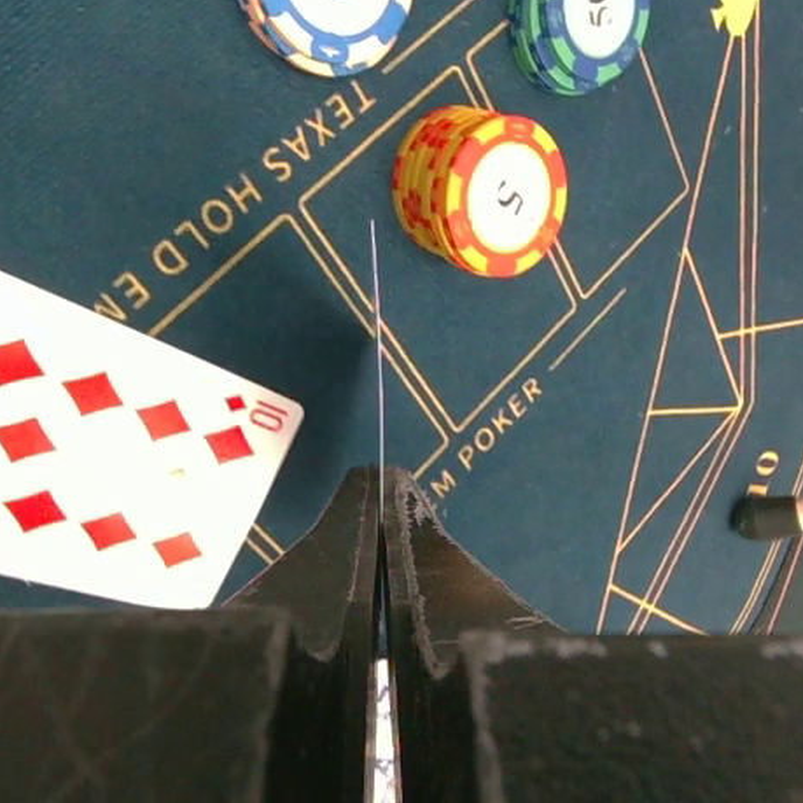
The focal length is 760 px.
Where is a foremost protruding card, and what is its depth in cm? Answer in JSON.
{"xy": [77, 453], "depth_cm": 17.4}
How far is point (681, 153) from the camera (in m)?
0.257
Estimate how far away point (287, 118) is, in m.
0.181
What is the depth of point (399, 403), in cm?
22.2
